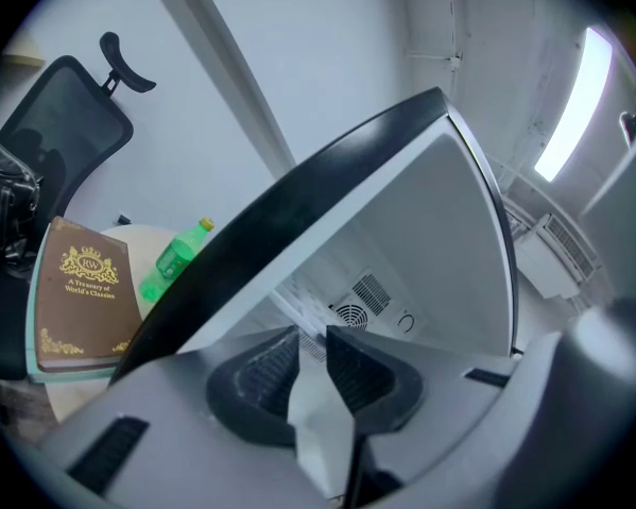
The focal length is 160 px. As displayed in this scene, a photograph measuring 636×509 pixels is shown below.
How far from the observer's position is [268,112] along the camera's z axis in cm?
69.7

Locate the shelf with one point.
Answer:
(314,345)

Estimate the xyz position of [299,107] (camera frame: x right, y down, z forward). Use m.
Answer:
(-0.106, -0.879, 0.747)

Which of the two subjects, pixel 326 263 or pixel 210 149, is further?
pixel 210 149

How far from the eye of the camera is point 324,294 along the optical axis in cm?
28.4

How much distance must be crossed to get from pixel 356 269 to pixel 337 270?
3.8 centimetres

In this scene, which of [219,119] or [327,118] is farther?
[327,118]

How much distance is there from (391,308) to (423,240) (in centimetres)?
20.7

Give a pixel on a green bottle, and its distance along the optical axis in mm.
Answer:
(174, 258), 258 mm

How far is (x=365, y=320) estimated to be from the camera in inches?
11.66

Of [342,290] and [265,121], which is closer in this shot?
[342,290]

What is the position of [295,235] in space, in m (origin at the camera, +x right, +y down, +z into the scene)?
(-0.008, -0.007, 0.058)

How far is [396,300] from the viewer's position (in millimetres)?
318

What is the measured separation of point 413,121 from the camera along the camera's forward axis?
0.208ft

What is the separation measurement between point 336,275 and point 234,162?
1052mm

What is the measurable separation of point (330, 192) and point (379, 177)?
0.025 meters

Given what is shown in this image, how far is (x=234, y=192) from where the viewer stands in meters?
1.030

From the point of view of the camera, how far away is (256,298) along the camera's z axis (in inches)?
2.79

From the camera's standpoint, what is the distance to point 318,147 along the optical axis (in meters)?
1.020
